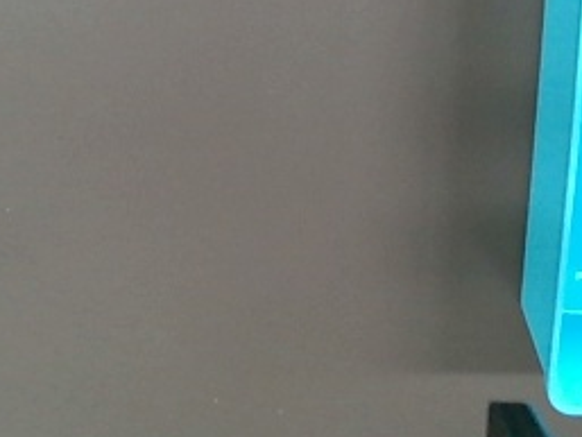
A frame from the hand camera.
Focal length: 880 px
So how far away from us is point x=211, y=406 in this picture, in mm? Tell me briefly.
Measured from the camera, point x=211, y=406 is 594 mm away.
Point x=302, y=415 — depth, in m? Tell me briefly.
Point x=302, y=415 is at a depth of 0.596 m.
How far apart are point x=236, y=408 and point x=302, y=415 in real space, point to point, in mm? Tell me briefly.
The segment joining point x=236, y=408 and point x=302, y=415 has a length of 43 mm.
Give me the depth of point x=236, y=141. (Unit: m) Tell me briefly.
From the lens, point x=236, y=141 is about 0.536 m away.
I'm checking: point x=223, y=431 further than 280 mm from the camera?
Yes
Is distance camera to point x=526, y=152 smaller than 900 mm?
Yes
